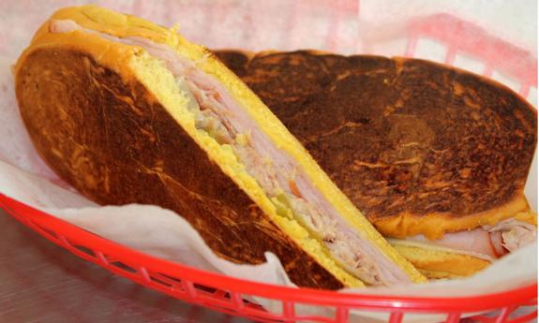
Query: What distance is the golden brown bread seen at <180, 149> from the camera at in cm?
Result: 31.8 cm.
